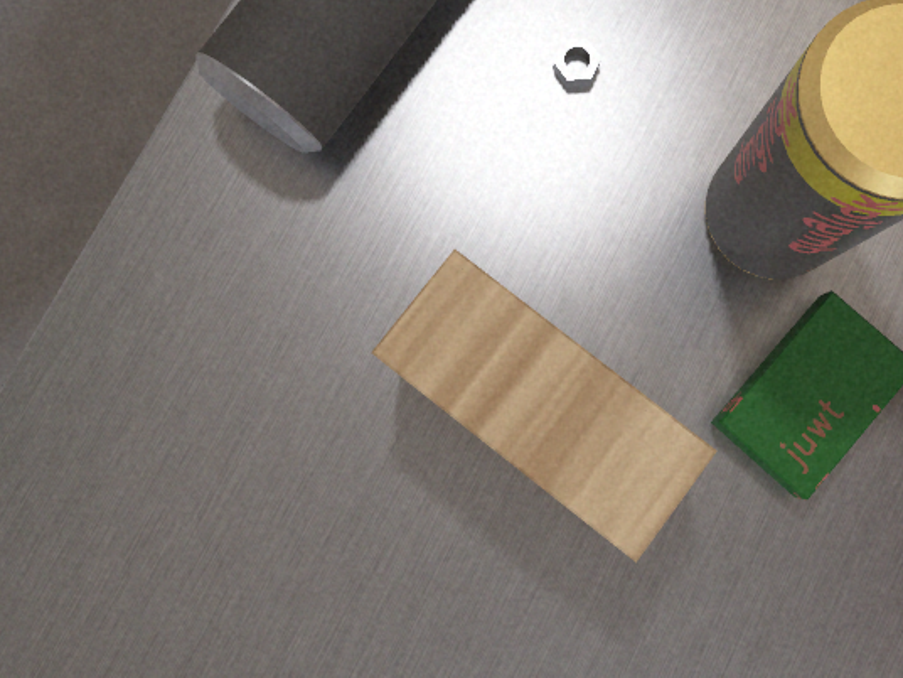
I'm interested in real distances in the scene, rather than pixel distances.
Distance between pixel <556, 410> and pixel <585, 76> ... 0.142 metres
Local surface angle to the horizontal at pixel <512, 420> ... 0 degrees
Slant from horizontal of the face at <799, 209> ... 90 degrees
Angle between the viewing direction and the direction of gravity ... 7 degrees
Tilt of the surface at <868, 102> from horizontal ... 0 degrees
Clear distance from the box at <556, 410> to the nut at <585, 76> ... 0.085 metres
